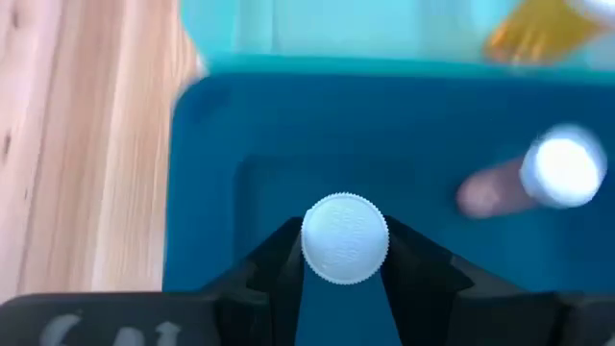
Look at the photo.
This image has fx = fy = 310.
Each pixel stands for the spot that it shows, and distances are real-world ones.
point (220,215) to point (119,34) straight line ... 0.126 metres
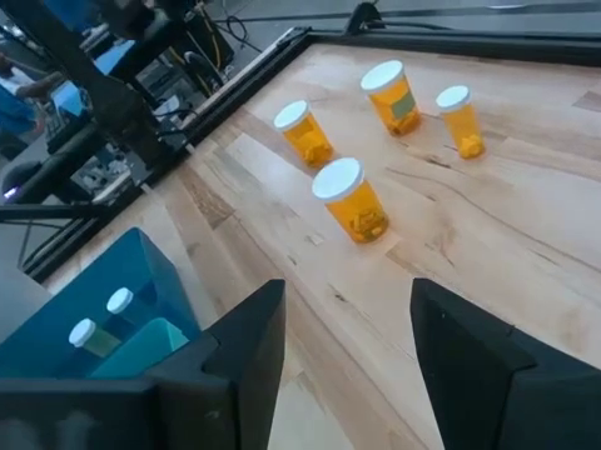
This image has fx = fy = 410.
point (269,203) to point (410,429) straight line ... 0.316 metres
